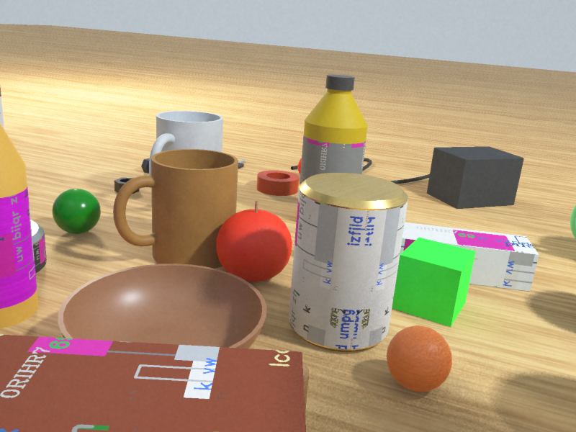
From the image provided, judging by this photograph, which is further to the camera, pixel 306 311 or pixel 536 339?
pixel 536 339

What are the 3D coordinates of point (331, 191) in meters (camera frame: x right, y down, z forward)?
(0.028, -0.016, 0.355)

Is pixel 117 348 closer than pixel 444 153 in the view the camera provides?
Yes

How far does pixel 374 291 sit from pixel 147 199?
0.375 metres

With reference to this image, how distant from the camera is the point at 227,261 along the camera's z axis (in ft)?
1.470

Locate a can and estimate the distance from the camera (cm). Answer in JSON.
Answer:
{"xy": [345, 260], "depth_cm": 35.1}

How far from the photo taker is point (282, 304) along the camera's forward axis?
0.436 meters

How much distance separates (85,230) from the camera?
0.532 meters

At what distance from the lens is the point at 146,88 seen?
5.279 feet

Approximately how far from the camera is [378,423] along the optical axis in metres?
0.313

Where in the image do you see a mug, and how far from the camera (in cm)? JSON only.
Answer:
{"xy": [183, 205], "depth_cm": 46.1}

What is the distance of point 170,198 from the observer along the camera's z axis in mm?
462

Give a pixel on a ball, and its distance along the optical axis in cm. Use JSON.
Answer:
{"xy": [76, 211], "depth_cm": 51.7}

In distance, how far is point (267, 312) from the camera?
423mm

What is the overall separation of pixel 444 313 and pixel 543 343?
0.074 meters

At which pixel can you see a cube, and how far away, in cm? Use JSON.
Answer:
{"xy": [433, 280], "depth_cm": 41.8}

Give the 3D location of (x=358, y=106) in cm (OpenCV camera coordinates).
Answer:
(20.2, -31.3, 156.3)

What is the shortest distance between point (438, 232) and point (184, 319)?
0.824ft

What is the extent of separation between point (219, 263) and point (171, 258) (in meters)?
0.042

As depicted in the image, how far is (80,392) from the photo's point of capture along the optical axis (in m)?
0.208

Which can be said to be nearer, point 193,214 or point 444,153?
point 193,214
